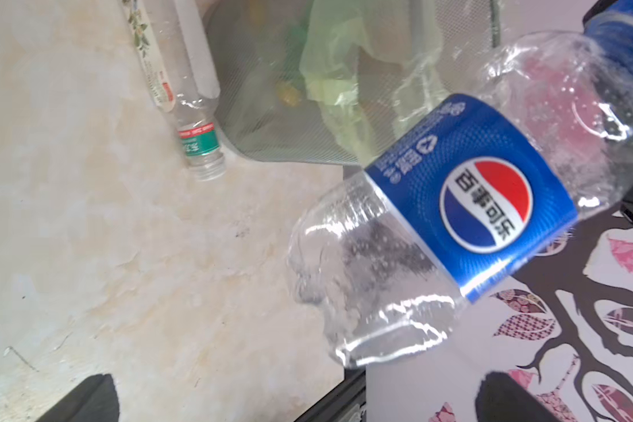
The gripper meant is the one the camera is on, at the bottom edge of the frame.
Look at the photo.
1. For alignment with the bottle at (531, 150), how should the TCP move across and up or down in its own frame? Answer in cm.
Shift 7.1 cm to the right and 4.4 cm up.
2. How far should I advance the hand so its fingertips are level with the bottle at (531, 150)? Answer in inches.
Roughly 1.7 in ahead of the tips.
